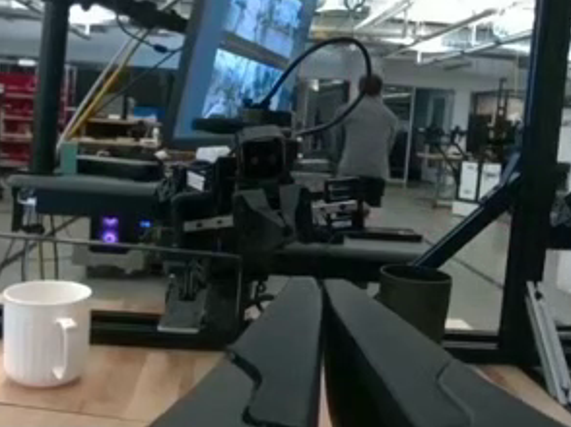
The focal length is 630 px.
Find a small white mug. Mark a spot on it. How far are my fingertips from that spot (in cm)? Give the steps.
Where the fingertips would meet: at (322, 304), depth ~ 11.0 cm
Small white mug: at (45, 303), depth ~ 60.8 cm
Forward = object depth - fingertip depth = 60.8 - 11.0 = 49.8 cm
Right of the fingertips ~ -22.2 cm
Down from the fingertips ~ 8.7 cm
Distance = sqrt(forward**2 + right**2 + down**2) = sqrt(49.8**2 + (-22.2)**2 + 8.7**2) = 55.2 cm
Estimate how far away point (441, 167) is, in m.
5.283
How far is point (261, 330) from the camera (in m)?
0.083
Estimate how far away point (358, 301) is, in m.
0.093
